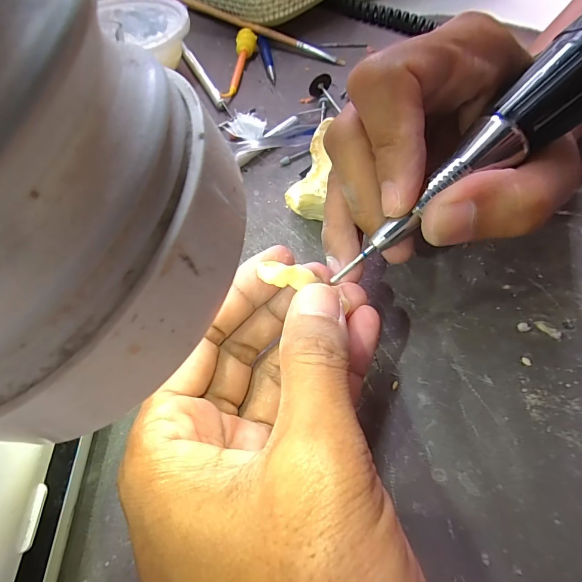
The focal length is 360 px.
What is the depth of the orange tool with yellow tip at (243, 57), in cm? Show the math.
Endpoints: (249, 28), (230, 99)
Physical span ≈ 5.9 cm
Span in the image = √((249 − 230)² + (99 − 28)²) = 73 px
Distance = focal length × physical span ÷ span in the image = 360 × 5.9 ÷ 73 = 29.1 cm
